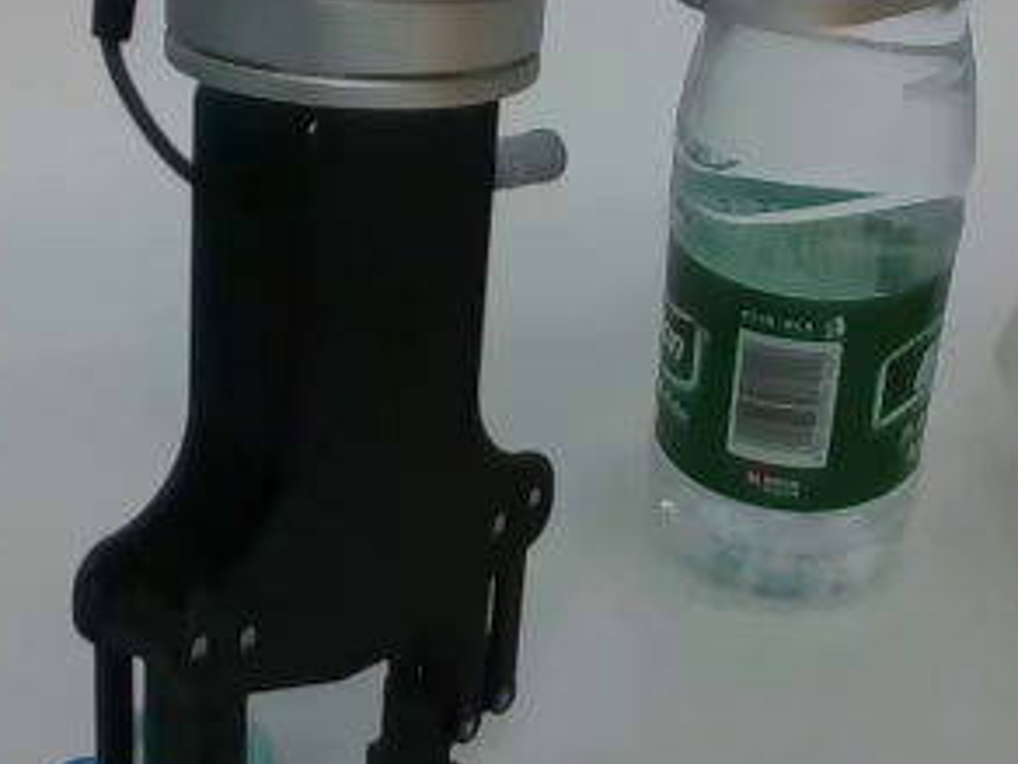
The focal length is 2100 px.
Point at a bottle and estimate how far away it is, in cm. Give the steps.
Position in the image: (824, 144)
Endpoints: (668, 291), (943, 311)
Size in the image = sqrt((943 - 668)^2 + (311 - 291)^2) = 276 px
Physical size: about 5.6 cm
Distance from the camera = focal length * physical size / size in the image = 2100 * 5.6 / 276 = 42.6 cm
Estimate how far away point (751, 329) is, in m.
0.425
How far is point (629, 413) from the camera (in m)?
0.525
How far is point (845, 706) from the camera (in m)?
0.441
